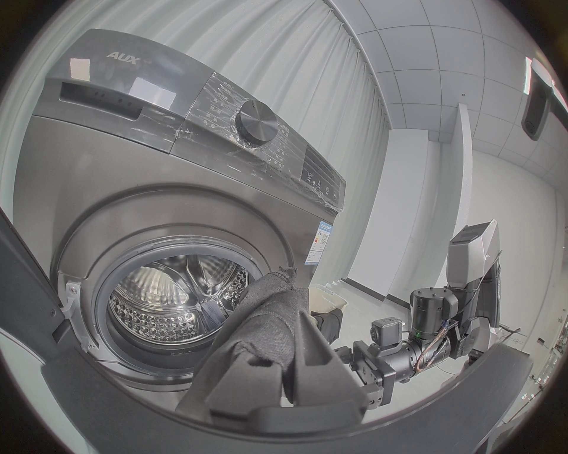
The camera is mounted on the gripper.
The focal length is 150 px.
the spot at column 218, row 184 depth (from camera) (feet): 0.6
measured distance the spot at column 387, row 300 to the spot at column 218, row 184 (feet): 9.3
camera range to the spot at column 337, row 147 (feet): 4.0
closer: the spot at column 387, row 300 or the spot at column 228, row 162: spot at column 228, row 162
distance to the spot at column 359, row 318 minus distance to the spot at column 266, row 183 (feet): 3.6
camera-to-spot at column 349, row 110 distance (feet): 4.0
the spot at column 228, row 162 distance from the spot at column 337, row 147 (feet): 4.3
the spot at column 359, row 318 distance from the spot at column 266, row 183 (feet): 5.5
